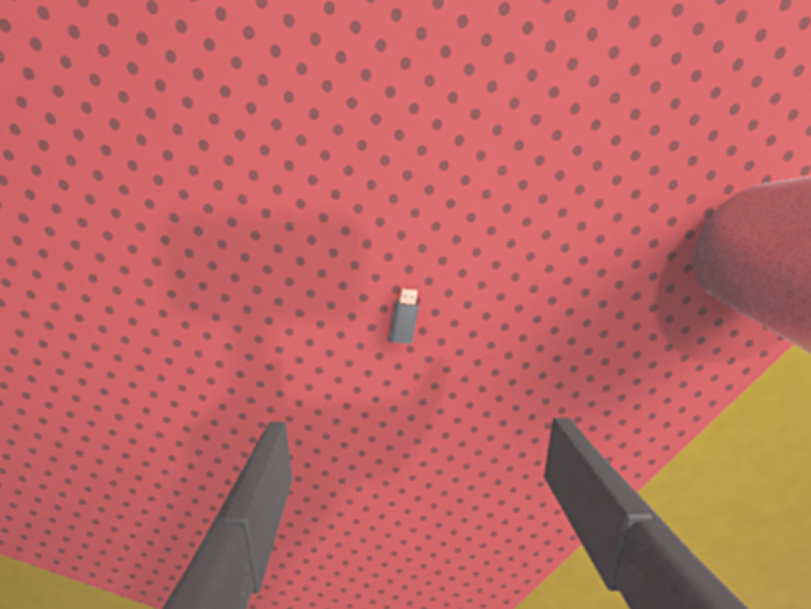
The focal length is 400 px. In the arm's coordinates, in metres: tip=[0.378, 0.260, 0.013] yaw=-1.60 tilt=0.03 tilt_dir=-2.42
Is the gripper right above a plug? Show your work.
Plug: pixel (404, 318)
Where the gripper would land: (396, 330)
Gap right in the image ≈ 0.004 m
Gap up in the image ≈ 0.007 m
Image right, in the arm's axes = (cos(yaw), sin(yaw)) = (cos(-1.60), sin(-1.60)) = (-0.029, -1.000)
Image up, in the arm's axes = (-sin(yaw), cos(yaw)) = (1.000, -0.029)
Move = gap right × image right + gap up × image up = 0.004 × (-0.029, -1.000) + 0.007 × (1.000, -0.029) = (0.007, -0.004) m
Target = tip + move = (0.378, 0.260) + (0.007, -0.004) = (0.385, 0.256) m
Distance to move = √(0.007² + (-0.004)²) = 0.008 m
Lined up (within 0.02 m)? 0.008 < 0.02, so yes
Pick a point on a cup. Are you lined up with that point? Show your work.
Cup: pixel (808, 265)
Where the gripper would land: (396, 330)
Gap right in the image ≈ 0.136 m
Gap up in the image ≈ 0.041 m
Image right, in the arm's axes = (cos(yaw), sin(yaw)) = (cos(-1.60), sin(-1.60)) = (-0.029, -1.000)
Image up, in the arm's axes = (-sin(yaw), cos(yaw)) = (1.000, -0.029)
Move = gap right × image right + gap up × image up = 0.136 × (-0.029, -1.000) + 0.041 × (1.000, -0.029) = (0.037, -0.137) m
Target = tip + move = (0.378, 0.260) + (0.037, -0.137) = (0.415, 0.123) m
Distance to move = √(0.037² + (-0.137)²) = 0.142 m
Lined up (within 0.02 m)? 0.142 ≥ 0.02, so no
